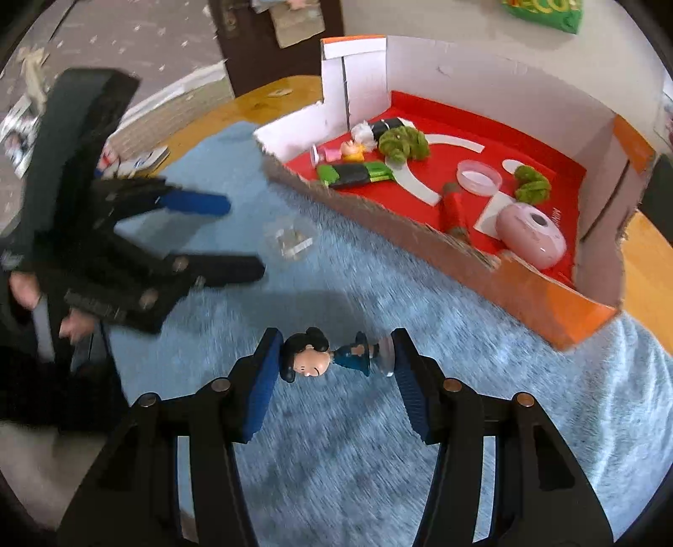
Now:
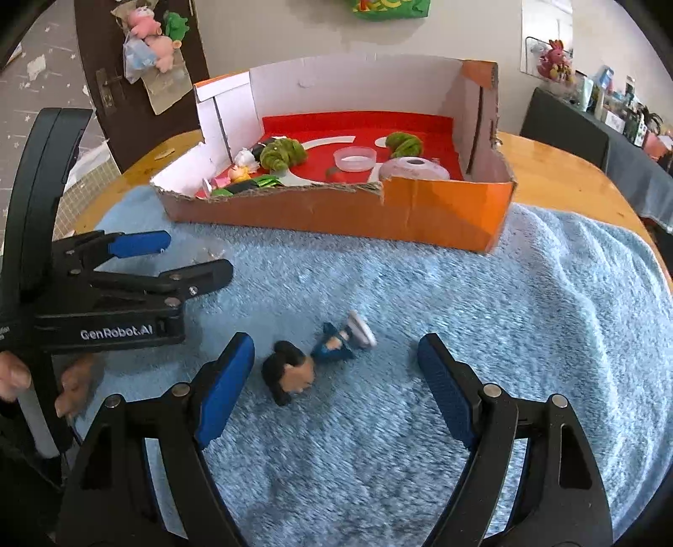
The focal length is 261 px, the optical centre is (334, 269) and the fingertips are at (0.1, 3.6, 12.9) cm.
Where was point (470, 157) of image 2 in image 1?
[590, 226]
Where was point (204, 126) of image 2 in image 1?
[325, 86]
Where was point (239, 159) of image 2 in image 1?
[357, 133]
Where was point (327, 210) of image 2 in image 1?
[432, 246]
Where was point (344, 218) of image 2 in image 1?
[445, 259]
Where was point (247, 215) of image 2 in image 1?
[348, 209]
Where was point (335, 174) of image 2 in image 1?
[453, 193]
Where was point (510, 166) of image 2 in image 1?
[624, 279]
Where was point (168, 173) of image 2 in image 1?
[274, 127]
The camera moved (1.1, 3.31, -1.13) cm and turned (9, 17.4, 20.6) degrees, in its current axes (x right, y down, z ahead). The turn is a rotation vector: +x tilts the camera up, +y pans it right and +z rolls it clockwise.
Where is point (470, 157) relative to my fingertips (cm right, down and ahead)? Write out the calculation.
Match in image 1: (590, 226)
Lens distortion: too large to triangulate
Depth ≈ 20.1 cm
Right of the camera ≈ 12.6 cm
Down from the camera ≈ -10.4 cm
Offset = (right, down, depth) − fingertips = (12.6, -10.4, 20.1) − (0.1, 3.6, 12.9) = (12.5, -14.0, 7.2) cm
Between the fingers? no
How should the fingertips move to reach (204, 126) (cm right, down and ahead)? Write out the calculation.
Match in image 1: (325, 86)
Lens distortion: too large to triangulate
Depth ≈ 22.2 cm
Right of the camera ≈ -13.9 cm
Down from the camera ≈ -15.2 cm
Offset = (right, down, depth) − fingertips = (-13.9, -15.2, 22.2) − (0.1, 3.6, 12.9) = (-14.0, -18.8, 9.3) cm
Between the fingers? no
